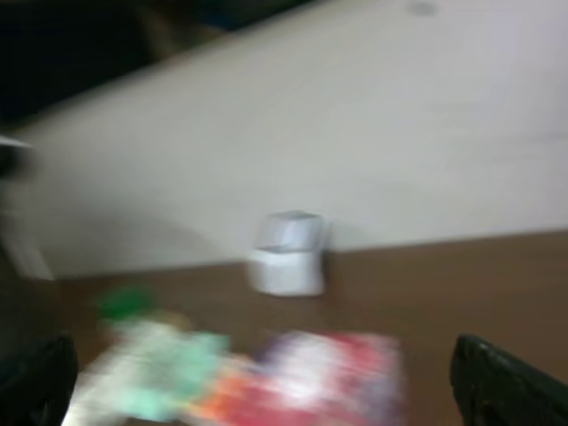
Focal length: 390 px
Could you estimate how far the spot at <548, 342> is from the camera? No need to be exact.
35 centimetres.
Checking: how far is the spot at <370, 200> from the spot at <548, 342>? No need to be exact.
29 centimetres.
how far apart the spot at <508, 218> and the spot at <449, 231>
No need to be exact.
8 centimetres.
